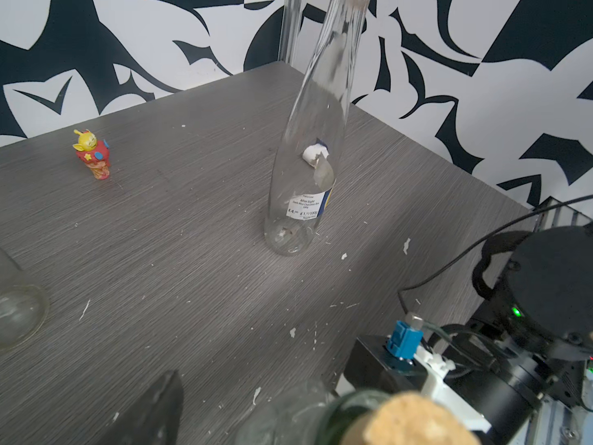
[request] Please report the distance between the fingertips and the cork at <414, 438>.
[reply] The cork at <414, 438> is 4.3 cm away.
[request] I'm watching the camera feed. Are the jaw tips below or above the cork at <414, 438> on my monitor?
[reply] The jaw tips appear above the cork at <414, 438> in the frame.
